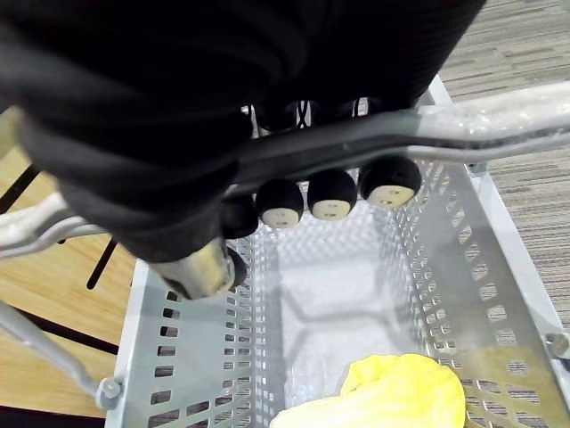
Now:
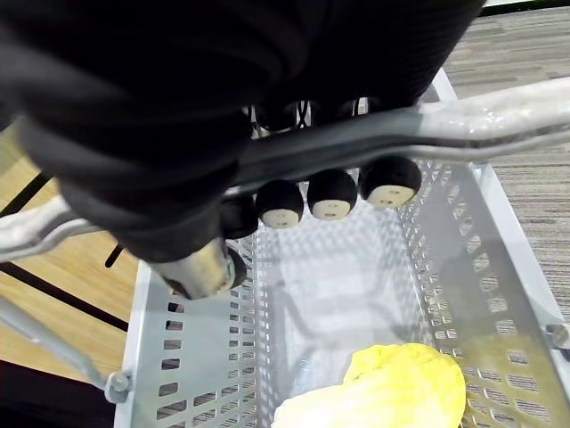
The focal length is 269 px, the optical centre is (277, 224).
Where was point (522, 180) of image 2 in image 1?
hidden
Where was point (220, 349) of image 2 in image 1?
[215, 357]
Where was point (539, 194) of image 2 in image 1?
[510, 166]
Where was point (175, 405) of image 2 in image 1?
[167, 414]
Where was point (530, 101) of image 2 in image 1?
on the gripper
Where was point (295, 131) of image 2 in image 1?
on the gripper
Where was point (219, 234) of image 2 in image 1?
on the gripper
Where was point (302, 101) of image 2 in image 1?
on the gripper
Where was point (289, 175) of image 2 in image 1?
on the gripper
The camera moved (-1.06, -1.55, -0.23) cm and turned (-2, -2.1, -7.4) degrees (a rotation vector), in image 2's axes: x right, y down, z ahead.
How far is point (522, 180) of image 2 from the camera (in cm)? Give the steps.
Same point in image 1: hidden, so can't triangulate
Depth ≈ 59.6 cm
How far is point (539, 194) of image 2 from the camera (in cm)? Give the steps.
Same point in image 1: (510, 166)
Lens distortion: small
With the camera's turn undone = (510, 166) rotated by (2, 2.1, 7.4) degrees = (536, 186)
Disparity in y = 186 − 194 = -8 px, too small to triangulate
Depth ≈ 56.8 cm
